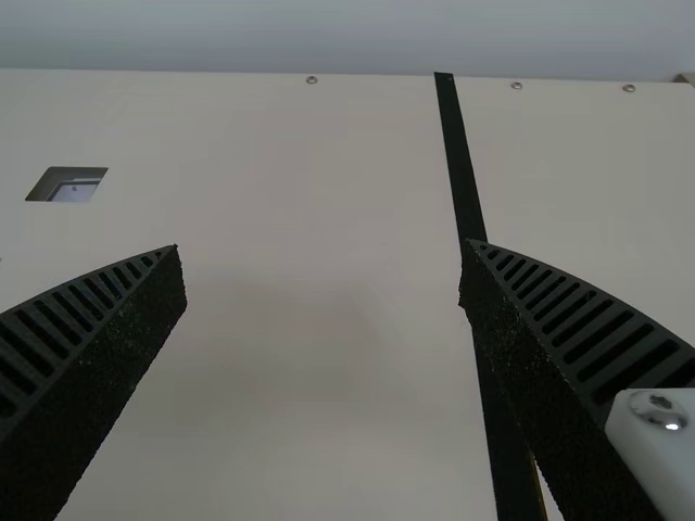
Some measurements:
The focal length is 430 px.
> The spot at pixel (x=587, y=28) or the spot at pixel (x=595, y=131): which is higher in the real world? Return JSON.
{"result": "spot at pixel (x=587, y=28)"}
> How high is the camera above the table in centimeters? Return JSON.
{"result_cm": 27.8}
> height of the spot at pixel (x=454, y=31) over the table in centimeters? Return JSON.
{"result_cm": 3.4}
